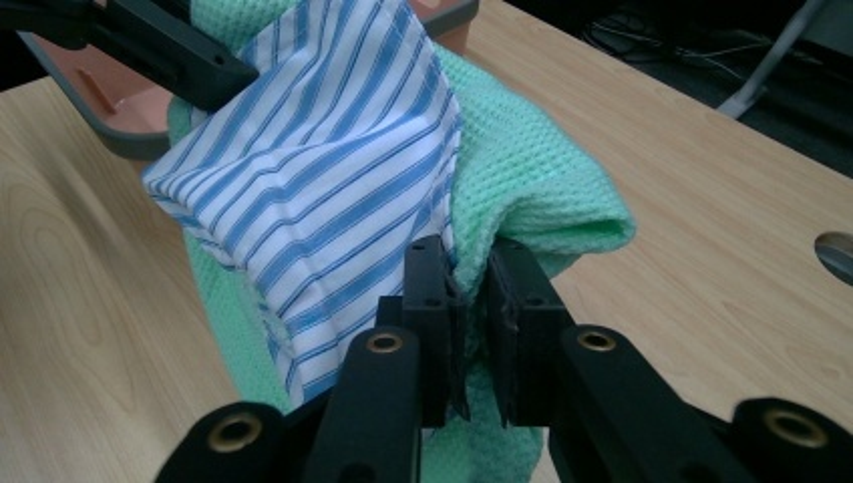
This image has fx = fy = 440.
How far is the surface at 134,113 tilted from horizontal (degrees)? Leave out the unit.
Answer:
4
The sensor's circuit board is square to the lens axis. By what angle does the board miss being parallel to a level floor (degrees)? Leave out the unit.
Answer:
36
